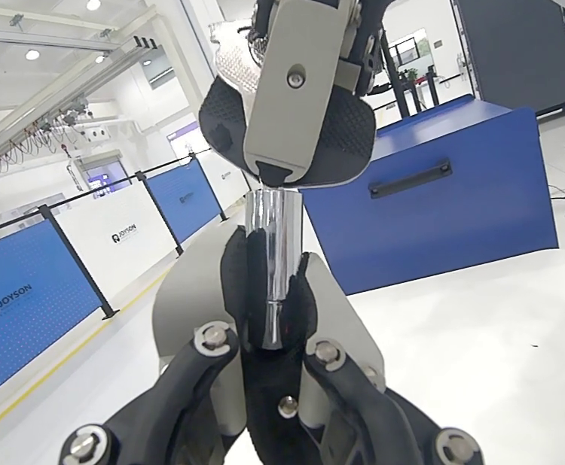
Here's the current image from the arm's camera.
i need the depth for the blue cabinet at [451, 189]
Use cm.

About 63.1cm from the camera.

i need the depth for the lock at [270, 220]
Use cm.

About 11.6cm from the camera.

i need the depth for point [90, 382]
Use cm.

About 221.6cm from the camera.

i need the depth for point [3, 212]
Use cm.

About 501.8cm from the camera.

